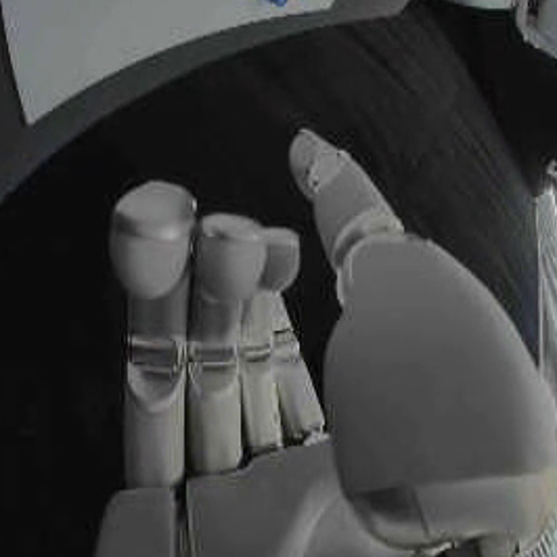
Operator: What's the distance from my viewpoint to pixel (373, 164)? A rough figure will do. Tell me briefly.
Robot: 1.0 meters from the camera.
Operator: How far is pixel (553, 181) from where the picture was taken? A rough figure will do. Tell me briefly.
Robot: 1.9 meters.
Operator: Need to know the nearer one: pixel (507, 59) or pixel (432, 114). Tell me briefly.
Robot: Pixel (432, 114), by the look of it.
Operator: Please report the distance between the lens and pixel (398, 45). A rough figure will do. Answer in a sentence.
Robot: Pixel (398, 45) sits about 1.3 meters away.
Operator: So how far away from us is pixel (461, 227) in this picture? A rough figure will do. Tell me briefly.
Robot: Approximately 1.2 meters.
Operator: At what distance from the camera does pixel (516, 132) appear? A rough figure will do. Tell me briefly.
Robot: Estimated at 2.0 meters.
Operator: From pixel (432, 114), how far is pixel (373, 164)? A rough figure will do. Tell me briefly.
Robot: approx 0.7 meters
